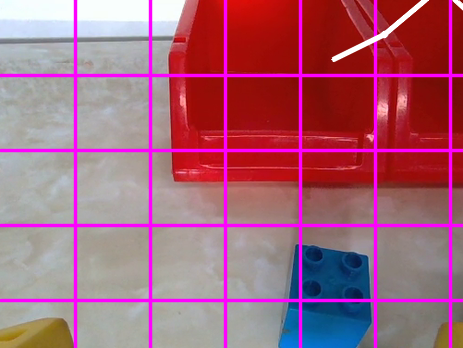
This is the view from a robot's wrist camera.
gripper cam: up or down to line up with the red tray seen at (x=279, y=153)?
up
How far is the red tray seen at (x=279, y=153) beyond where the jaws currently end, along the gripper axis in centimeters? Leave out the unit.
12.4
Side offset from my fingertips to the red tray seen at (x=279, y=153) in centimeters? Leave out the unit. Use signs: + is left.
-1.5
